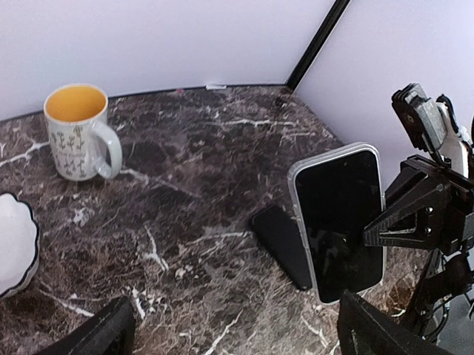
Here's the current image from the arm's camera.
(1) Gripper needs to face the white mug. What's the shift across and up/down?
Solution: Left by 18.6 cm, up by 2.9 cm.
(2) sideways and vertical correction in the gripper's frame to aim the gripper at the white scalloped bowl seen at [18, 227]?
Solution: Left by 27.8 cm, down by 7.0 cm.
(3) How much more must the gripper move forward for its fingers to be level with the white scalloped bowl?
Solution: About 13.4 cm.
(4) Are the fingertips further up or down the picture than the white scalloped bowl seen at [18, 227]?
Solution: Down.
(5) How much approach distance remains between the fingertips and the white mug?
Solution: About 20.2 cm.
